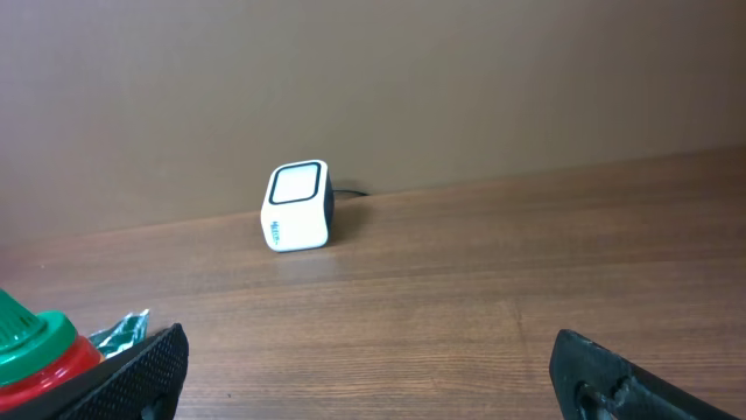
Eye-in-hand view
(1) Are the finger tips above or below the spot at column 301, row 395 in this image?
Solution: Above
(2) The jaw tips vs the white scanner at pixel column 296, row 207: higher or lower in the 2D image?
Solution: Lower
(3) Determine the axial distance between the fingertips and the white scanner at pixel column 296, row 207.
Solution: 0.384 m
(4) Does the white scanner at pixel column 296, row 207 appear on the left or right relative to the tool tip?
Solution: Left
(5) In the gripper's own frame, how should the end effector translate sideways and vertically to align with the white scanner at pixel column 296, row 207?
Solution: Left 0.099 m, down 0.135 m
